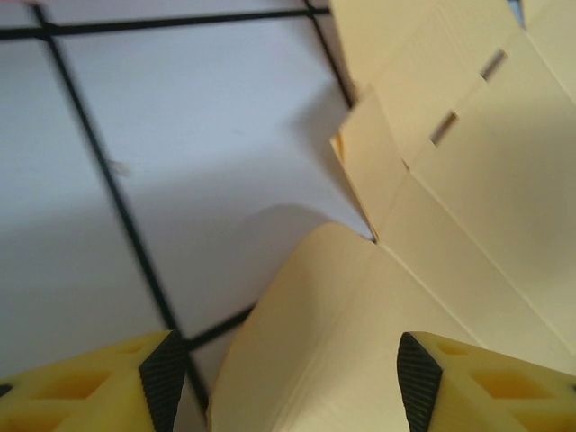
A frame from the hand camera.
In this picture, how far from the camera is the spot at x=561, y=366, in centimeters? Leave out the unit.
18.8

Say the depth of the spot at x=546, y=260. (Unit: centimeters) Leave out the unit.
19.9

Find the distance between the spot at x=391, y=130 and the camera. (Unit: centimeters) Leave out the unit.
15.4

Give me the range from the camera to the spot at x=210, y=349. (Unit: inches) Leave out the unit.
4.2

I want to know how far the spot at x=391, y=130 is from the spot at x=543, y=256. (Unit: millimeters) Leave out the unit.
123

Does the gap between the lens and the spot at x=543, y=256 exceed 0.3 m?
No

